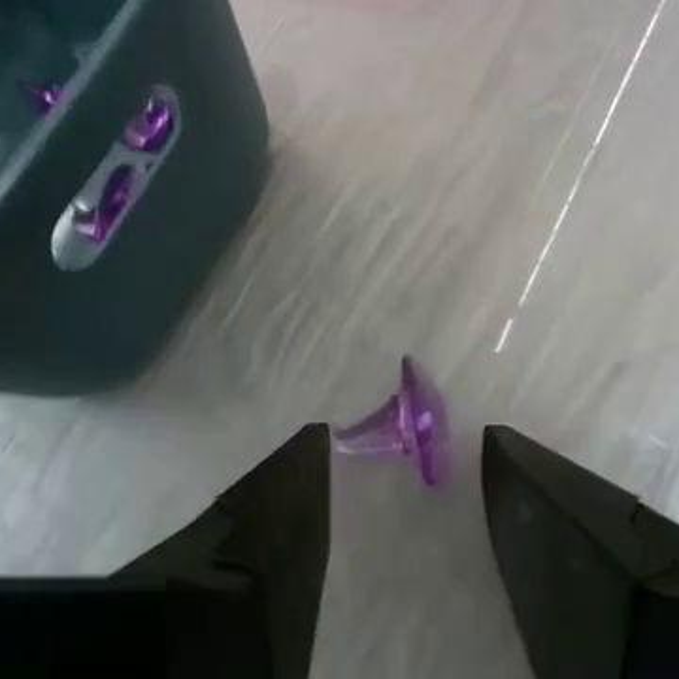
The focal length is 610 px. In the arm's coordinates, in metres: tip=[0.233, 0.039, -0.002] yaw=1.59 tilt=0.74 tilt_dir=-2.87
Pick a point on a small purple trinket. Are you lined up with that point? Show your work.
Small purple trinket: pixel (402, 425)
Going straight down, the gripper lands at: (413, 456)
Gap right in the image ≈ -0.001 m
Gap up in the image ≈ 0.006 m
Image right, in the arm's axes = (cos(yaw), sin(yaw)) = (cos(1.59), sin(1.59)) = (-0.019, 1.000)
Image up, in the arm's axes = (-sin(yaw), cos(yaw)) = (-1.000, -0.019)
Move = gap right × image right + gap up × image up = -0.001 × (-0.019, 1.000) + 0.006 × (-1.000, -0.019) = (-0.006, -0.001) m
New position = tip + move = (0.233, 0.039) + (-0.006, -0.001) = (0.227, 0.038) m
Distance to move = √((-0.006)² + (-0.001)²) = 0.006 m
Lined up (within 0.02 m)? 0.006 < 0.02, so yes
